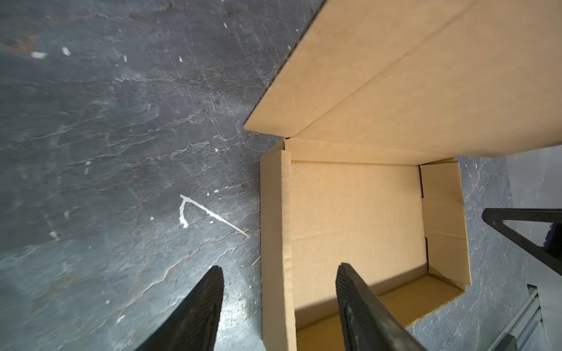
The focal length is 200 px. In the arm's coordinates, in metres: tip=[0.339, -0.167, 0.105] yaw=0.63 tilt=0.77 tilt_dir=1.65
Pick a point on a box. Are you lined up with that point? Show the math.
Box: at (404, 84)
Spot straight below the gripper: (231, 244)
Gap right in the picture ≈ 0.023 m
Gap up in the picture ≈ 0.072 m
Picture right, in the arm's axes = (cos(yaw), sin(yaw)) = (cos(0.63), sin(0.63)) = (0.808, 0.589)
Picture up, in the arm's axes = (-sin(yaw), cos(yaw)) = (-0.589, 0.808)
Move = gap right * picture right + gap up * picture up = 0.023 * (0.808, 0.589) + 0.072 * (-0.589, 0.808) = (-0.024, 0.072) m
New position = tip + move = (0.339, -0.167) + (-0.024, 0.072) = (0.315, -0.095) m
Length of the move = sqrt((-0.024)^2 + 0.072^2) = 0.076 m
Lined up (within 0.02 m)? 0.076 >= 0.02, so no
